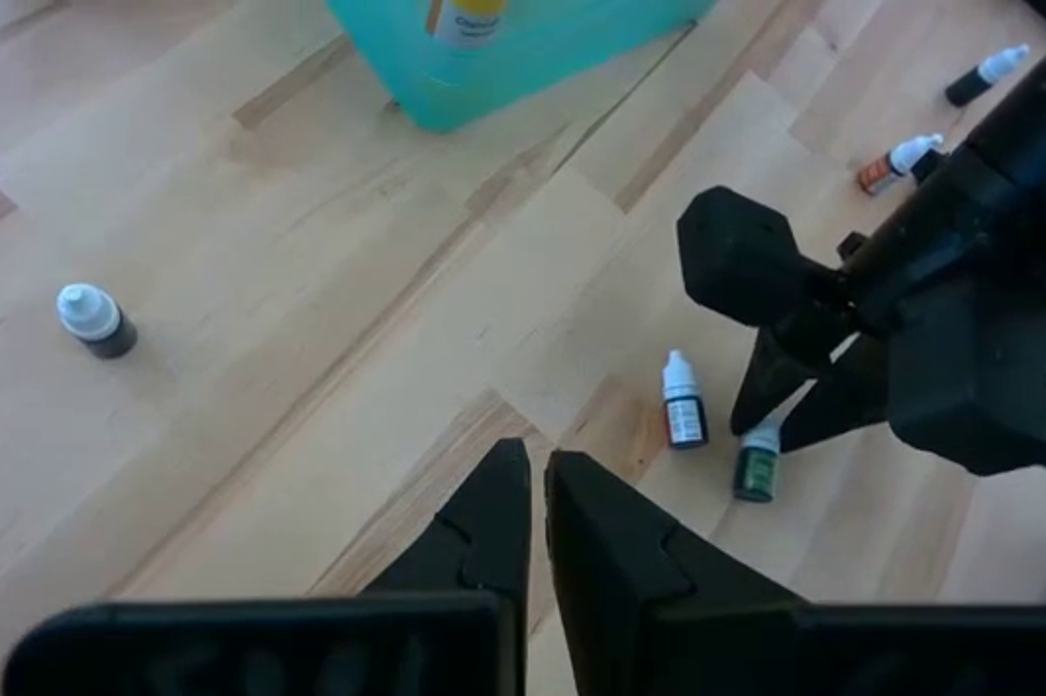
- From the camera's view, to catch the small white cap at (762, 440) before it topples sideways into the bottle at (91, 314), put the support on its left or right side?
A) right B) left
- B)
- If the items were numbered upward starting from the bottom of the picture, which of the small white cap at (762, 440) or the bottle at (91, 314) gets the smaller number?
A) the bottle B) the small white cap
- B)
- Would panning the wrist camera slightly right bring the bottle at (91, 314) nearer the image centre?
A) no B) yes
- A)
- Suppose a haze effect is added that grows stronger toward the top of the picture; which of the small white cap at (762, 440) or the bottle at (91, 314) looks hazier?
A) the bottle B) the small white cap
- A)
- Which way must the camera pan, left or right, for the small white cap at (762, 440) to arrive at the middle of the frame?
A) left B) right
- B)
